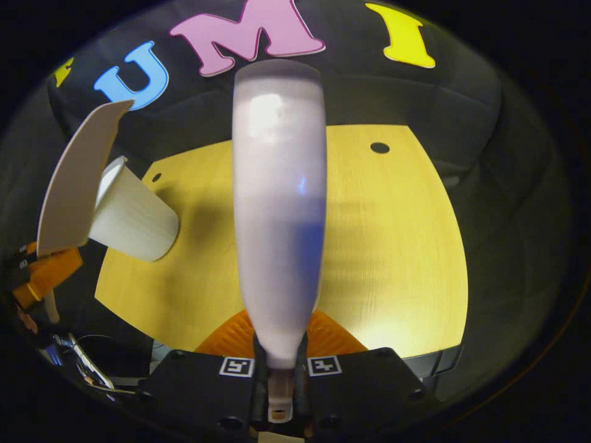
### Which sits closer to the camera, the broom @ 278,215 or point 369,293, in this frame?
The broom @ 278,215.

